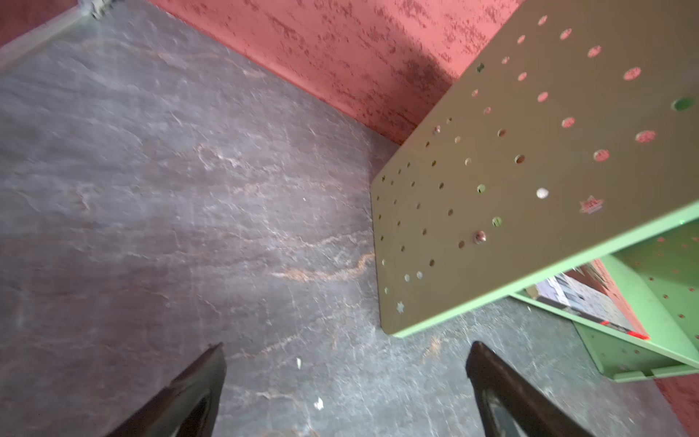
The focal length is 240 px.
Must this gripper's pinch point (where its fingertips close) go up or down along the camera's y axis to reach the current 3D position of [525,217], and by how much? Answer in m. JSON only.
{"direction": "up", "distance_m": 0.050}

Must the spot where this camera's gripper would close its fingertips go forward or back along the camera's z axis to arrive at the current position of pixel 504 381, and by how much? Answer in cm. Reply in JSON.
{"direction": "back", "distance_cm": 2.0}

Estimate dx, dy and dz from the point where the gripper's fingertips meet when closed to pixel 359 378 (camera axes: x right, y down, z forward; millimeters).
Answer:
(10, 72, 103)

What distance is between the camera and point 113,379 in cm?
12.8

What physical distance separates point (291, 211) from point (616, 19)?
25.9cm

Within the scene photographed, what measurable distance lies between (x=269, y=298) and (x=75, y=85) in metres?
0.228

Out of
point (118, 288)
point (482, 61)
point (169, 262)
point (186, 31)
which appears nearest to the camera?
point (118, 288)

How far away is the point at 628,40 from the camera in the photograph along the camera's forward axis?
13.3 cm

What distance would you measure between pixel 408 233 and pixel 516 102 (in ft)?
0.430

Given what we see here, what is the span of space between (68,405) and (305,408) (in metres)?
0.122

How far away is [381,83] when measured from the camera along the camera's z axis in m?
0.440

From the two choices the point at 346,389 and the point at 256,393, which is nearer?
the point at 256,393

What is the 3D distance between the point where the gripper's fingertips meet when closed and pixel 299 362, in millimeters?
105

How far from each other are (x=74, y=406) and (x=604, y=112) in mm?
302

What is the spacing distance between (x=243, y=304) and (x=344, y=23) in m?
0.389

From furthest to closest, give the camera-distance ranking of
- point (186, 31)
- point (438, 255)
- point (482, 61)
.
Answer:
point (186, 31) > point (482, 61) > point (438, 255)

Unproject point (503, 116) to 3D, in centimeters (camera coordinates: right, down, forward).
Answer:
(11.9, -7.1, 18.7)

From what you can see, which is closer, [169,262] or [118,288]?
[118,288]

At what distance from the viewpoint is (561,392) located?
34.3cm

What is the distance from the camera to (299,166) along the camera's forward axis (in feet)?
0.966

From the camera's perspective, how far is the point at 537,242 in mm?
141

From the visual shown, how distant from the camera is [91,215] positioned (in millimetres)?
161

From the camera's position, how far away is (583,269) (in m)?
0.226

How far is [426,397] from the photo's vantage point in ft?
0.732

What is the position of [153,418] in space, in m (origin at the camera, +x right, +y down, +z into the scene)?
(-0.050, 0.048, 0.063)

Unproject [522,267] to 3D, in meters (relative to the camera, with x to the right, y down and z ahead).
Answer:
(0.103, 0.028, 0.144)

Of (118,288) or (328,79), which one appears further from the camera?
(328,79)
